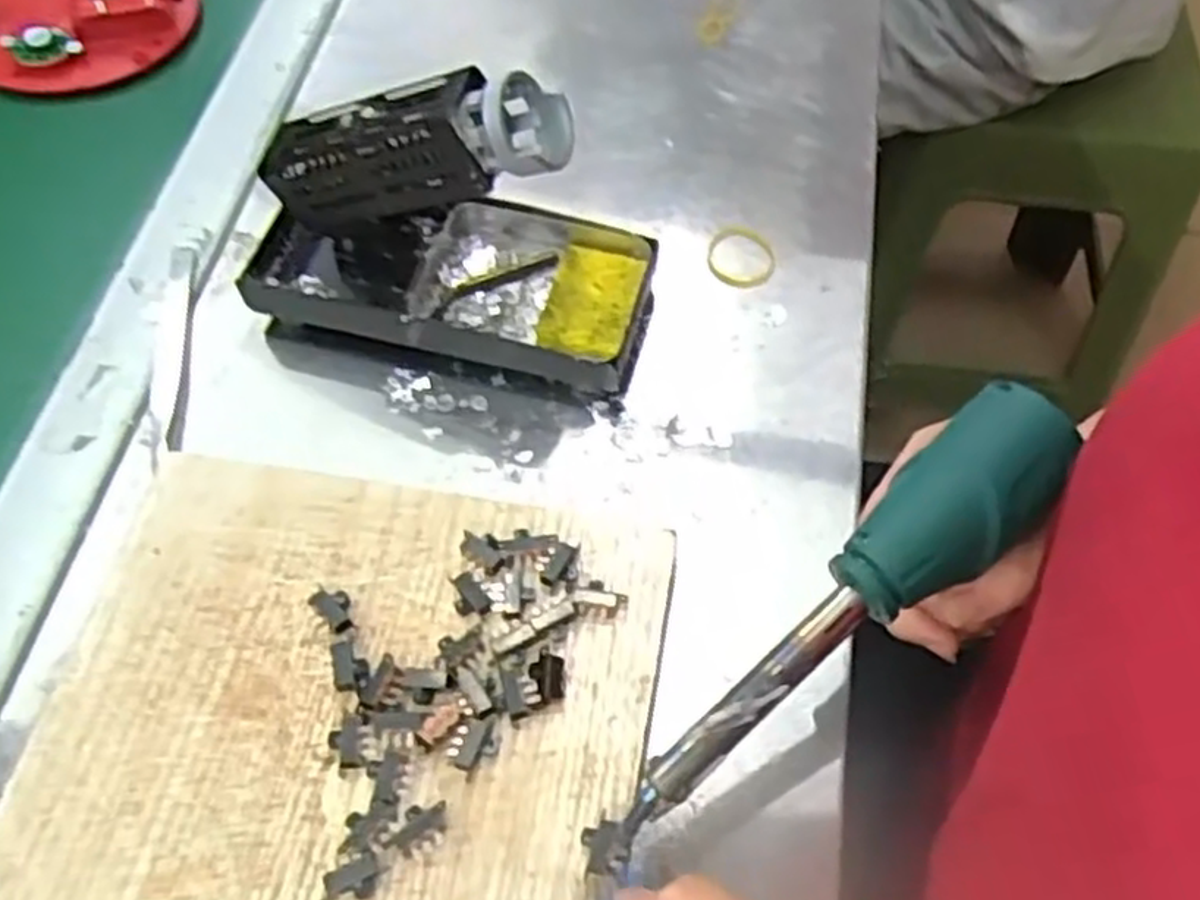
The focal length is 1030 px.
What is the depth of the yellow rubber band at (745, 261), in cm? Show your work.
Edges: (705, 257), (775, 258)
Real size ≈ 3.2 cm
Size in pixels = sqrt((775 - 705)^2 + (258 - 257)^2) = 70 px
Depth = focal length * real size / size in pixels = 1030 * 3.2 / 70 = 47.1 cm
